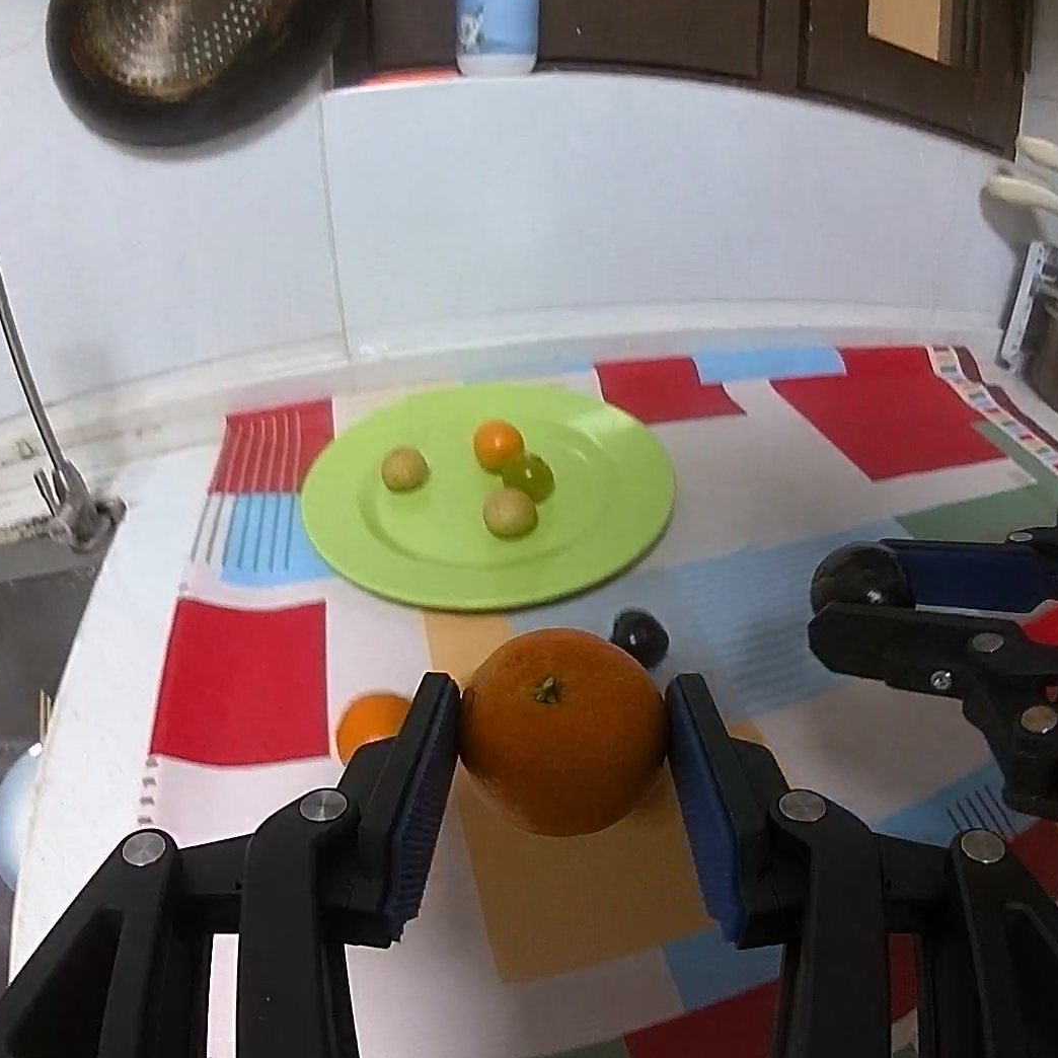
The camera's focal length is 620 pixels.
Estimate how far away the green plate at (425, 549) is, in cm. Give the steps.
Physical size: about 21.1 cm
Edges: (301, 497), (673, 497)
Size in the image = 673 - 301 = 372 px
Depth = focal length * physical size / size in the image = 620 * 21.1 / 372 = 35.2 cm
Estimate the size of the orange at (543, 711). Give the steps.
Physical size: about 3.9 cm
Edges: (489, 657), (636, 803)
Size in the image = sqrt((636 - 489)^2 + (803 - 657)^2) = 207 px
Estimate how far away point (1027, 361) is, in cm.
56.1
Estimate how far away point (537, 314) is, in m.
0.461
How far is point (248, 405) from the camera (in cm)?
42.1
